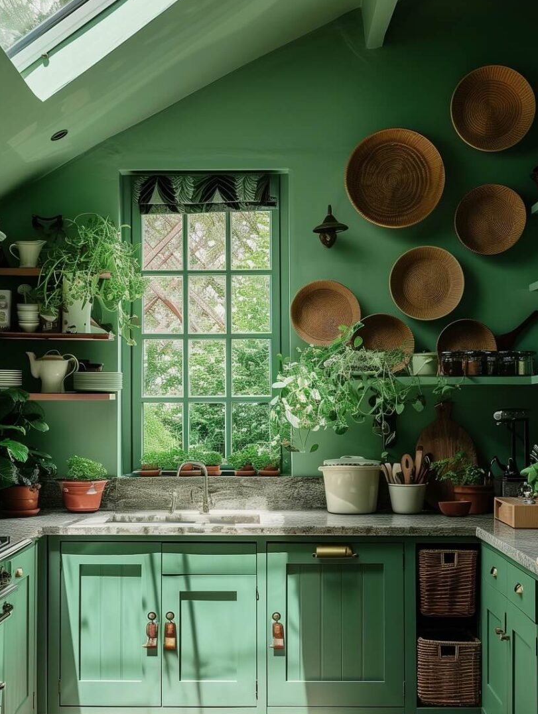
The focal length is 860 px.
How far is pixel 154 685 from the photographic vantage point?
3.59 metres

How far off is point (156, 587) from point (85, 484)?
2.40ft

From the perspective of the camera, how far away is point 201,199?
4537 millimetres

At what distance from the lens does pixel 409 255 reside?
4401mm

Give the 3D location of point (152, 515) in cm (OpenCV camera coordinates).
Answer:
(-56, 76, 408)

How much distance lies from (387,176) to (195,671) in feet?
8.38

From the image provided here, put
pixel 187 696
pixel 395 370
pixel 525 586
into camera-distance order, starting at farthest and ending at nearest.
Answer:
pixel 395 370, pixel 187 696, pixel 525 586

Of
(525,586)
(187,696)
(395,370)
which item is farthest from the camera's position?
(395,370)

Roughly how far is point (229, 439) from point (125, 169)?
1.50 meters

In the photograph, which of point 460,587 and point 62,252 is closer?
point 460,587

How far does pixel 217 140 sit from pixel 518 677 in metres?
2.92

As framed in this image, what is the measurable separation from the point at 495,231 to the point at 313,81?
1202mm

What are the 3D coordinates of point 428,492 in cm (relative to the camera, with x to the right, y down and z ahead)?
(79, 68, 427)

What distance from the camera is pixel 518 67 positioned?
447cm

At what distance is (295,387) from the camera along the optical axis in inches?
164

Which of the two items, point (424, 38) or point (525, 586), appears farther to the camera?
point (424, 38)

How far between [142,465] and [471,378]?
67.5 inches

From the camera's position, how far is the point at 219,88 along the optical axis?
14.8 feet

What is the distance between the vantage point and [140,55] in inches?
149

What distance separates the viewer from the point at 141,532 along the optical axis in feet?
11.9

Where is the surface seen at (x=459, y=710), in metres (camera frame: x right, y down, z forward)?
(0.80, 1.49, 3.57)

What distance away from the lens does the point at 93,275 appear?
423cm

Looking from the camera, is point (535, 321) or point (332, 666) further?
point (535, 321)
